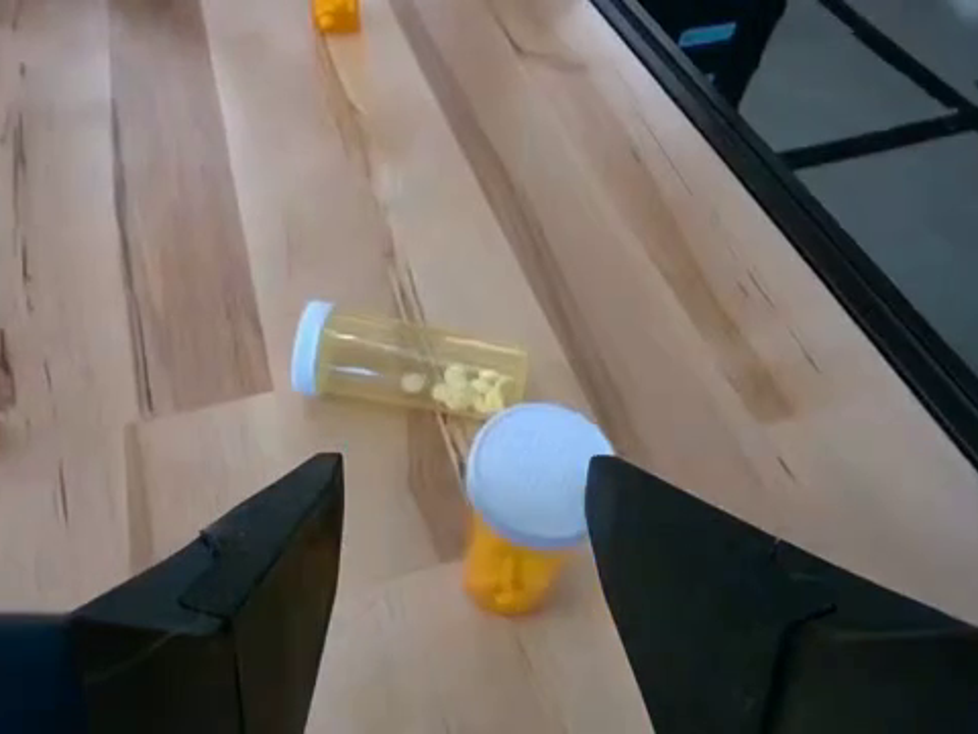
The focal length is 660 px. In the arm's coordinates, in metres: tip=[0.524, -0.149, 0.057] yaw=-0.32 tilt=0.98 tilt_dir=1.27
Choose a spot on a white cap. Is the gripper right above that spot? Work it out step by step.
White cap: at (530, 508)
Where the gripper would land: (477, 499)
Error right in the image ≈ 0.009 m
Error up in the image ≈ -0.002 m
Image right, in the arm's axes = (cos(yaw), sin(yaw)) = (cos(-0.32), sin(-0.32)) = (0.949, -0.315)
Image up, in the arm's axes = (-sin(yaw), cos(yaw)) = (0.315, 0.949)
Move = error right * image right + error up * image up = 0.009 * (0.949, -0.315) + (-0.002) * (0.315, 0.949) = (0.008, -0.005) m
New position = tip + move = (0.524, -0.149) + (0.008, -0.005) = (0.532, -0.154) m
Length of the move = sqrt(0.008^2 + (-0.005)^2) = 0.009 m
Lined up (within 0.02 m)? 0.009 < 0.02, so yes
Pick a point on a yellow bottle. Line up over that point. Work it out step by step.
Yellow bottle: at (404, 368)
Where the gripper would land: (477, 499)
Error right in the image ≈ -0.015 m
Error up in the image ≈ 0.068 m
Image right, in the arm's axes = (cos(yaw), sin(yaw)) = (cos(-0.32), sin(-0.32)) = (0.949, -0.315)
Image up, in the arm's axes = (-sin(yaw), cos(yaw)) = (0.315, 0.949)
Move = error right * image right + error up * image up = -0.015 * (0.949, -0.315) + 0.068 * (0.315, 0.949) = (0.007, 0.069) m
New position = tip + move = (0.524, -0.149) + (0.007, 0.069) = (0.531, -0.080) m
Length of the move = sqrt(0.007^2 + 0.069^2) = 0.069 m
Already lined up (within 0.02 m)? 0.069 >= 0.02, so no
